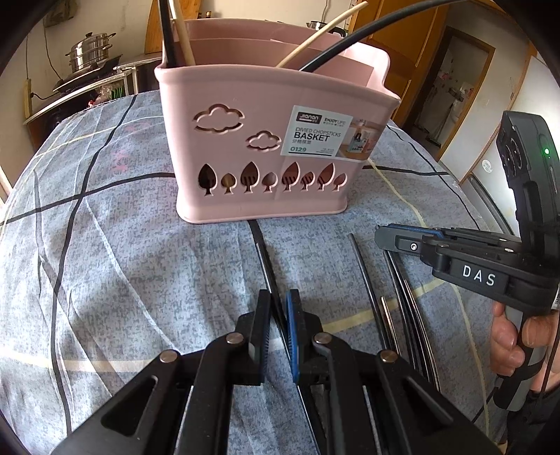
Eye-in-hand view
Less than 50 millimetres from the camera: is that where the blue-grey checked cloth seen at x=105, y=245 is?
No

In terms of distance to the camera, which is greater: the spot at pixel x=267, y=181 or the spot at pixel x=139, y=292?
The spot at pixel x=267, y=181

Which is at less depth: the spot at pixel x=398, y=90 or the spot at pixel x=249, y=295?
The spot at pixel x=249, y=295

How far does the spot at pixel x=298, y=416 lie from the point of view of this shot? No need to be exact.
About 88 millimetres

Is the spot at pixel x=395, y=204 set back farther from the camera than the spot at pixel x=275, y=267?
Yes

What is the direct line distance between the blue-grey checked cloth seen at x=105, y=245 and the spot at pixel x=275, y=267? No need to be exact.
About 126 millimetres

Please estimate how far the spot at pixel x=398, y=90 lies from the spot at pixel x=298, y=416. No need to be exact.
About 1836 millimetres

